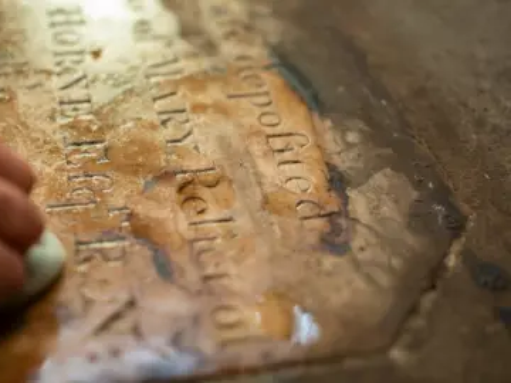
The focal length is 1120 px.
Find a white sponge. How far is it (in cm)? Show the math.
Position in the image: (43, 264)
Edge pixels: (26, 300), (56, 236)
Span in pixels = sqrt((56 - 26)**2 + (300 - 236)**2) = 71 px
Real span ~ 3.6 cm
Distance = focal length * real span / span in pixels = 1120 * 3.6 / 71 = 56.8 cm
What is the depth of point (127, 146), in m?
0.654
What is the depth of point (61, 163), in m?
0.642
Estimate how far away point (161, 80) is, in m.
0.704
